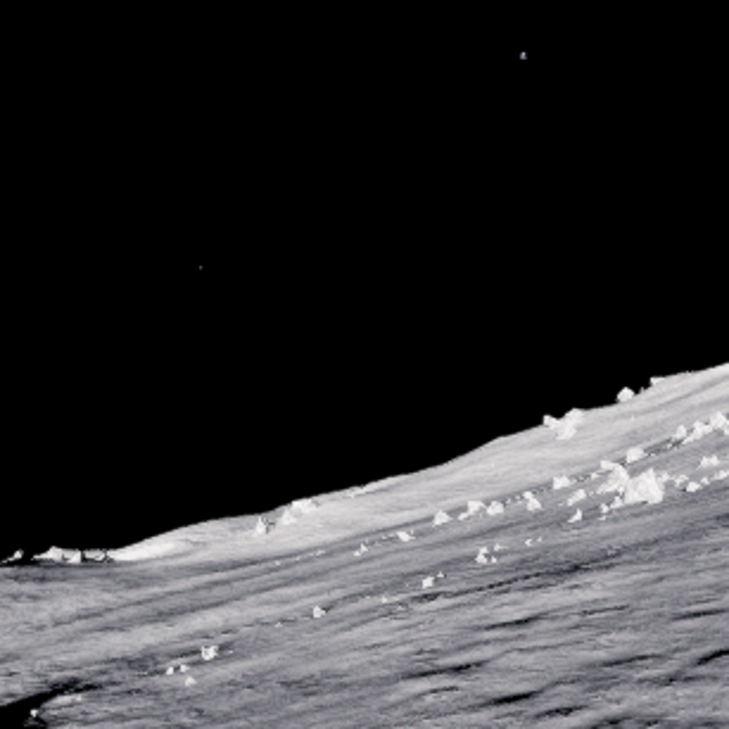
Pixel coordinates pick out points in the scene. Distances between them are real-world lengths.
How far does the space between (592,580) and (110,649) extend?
23.2 m

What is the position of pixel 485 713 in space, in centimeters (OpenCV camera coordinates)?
(166, 481, 966)

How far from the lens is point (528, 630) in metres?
14.2

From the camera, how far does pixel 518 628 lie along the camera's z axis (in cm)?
1472

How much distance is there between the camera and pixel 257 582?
47753 millimetres

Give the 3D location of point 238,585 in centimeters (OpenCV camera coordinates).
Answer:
(-861, 1540, 4960)

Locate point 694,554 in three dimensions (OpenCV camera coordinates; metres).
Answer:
(7.97, 4.75, 17.98)

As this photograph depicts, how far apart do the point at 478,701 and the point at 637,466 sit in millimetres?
51127

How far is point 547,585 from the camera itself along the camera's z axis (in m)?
19.2

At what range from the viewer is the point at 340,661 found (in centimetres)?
1655

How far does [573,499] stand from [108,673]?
3177cm

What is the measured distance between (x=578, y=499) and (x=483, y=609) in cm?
3143

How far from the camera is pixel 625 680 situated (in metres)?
9.52

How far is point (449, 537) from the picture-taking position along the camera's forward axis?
1809 inches

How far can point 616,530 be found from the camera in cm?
2740

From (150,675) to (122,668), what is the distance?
12.5ft

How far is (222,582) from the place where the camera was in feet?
182

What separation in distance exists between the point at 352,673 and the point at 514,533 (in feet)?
80.9
